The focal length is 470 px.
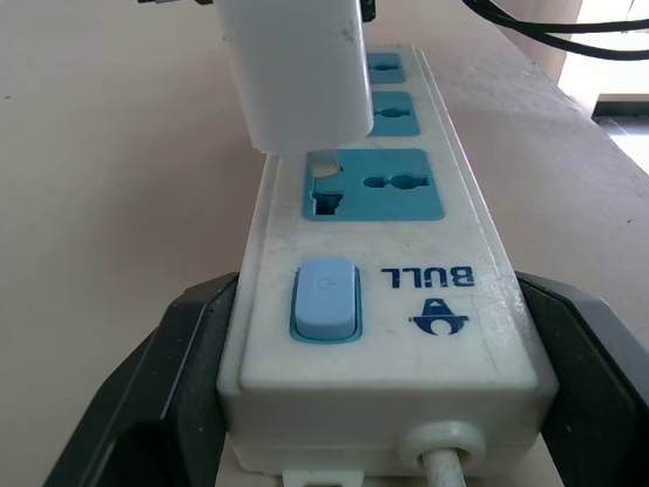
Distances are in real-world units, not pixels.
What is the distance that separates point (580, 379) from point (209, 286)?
6.6cm

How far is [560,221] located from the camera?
0.517 feet

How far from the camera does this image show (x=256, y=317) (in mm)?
85

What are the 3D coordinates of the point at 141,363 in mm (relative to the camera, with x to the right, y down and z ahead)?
(-27, 18, 67)

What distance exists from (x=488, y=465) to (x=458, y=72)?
0.220m

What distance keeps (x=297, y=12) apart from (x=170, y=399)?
0.205ft

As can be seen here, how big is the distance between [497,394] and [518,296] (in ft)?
0.074

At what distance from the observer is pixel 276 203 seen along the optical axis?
11.4 cm

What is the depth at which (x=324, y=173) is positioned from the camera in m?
0.124

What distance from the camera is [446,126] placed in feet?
0.488

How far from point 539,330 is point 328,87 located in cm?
5.9

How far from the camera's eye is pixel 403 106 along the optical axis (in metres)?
0.161

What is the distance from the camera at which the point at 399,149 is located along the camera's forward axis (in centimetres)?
13.5

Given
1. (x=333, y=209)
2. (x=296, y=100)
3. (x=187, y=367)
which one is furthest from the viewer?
(x=333, y=209)

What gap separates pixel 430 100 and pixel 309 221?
0.084 meters

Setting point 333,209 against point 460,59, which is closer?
point 333,209

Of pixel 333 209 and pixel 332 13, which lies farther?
pixel 333 209

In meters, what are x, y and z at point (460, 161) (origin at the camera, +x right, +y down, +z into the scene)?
(0.039, -0.023, 0.131)

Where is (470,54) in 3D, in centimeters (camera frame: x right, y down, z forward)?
(8.7, -11.3, 27.7)

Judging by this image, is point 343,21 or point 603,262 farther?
point 603,262

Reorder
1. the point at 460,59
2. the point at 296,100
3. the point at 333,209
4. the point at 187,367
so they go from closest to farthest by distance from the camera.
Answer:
the point at 187,367, the point at 296,100, the point at 333,209, the point at 460,59

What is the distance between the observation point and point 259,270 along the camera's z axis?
0.096 metres

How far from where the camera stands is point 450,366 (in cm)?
7.6
